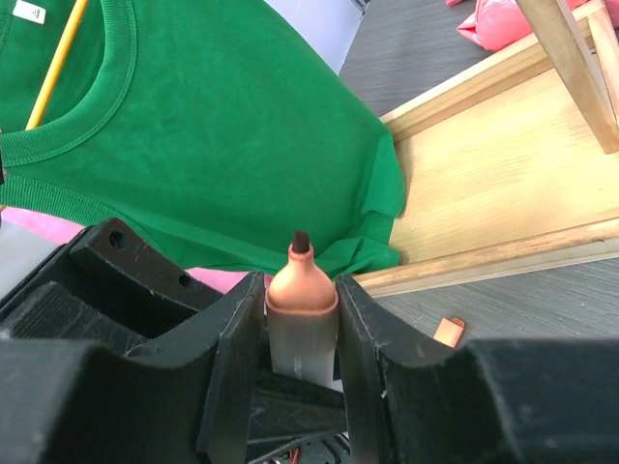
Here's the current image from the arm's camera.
the pink cloth at pixel x=59, y=231 left or right of hand	left
the wooden post at pixel x=551, y=19 side relative to gripper (left/right)	right
jaw tip to the wooden tray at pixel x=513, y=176 distance	35.2 centimetres
